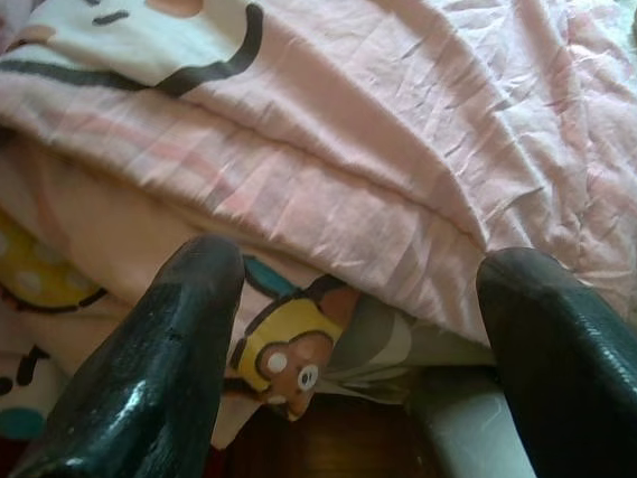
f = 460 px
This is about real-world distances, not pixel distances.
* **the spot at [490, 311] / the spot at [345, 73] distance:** 18.2 cm
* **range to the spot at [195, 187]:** 20.7 cm
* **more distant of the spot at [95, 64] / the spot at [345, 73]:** The spot at [345, 73]
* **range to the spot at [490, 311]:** 9.5 cm
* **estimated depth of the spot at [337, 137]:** 23.3 cm
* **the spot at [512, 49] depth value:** 29.0 cm
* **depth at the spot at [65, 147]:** 19.3 cm
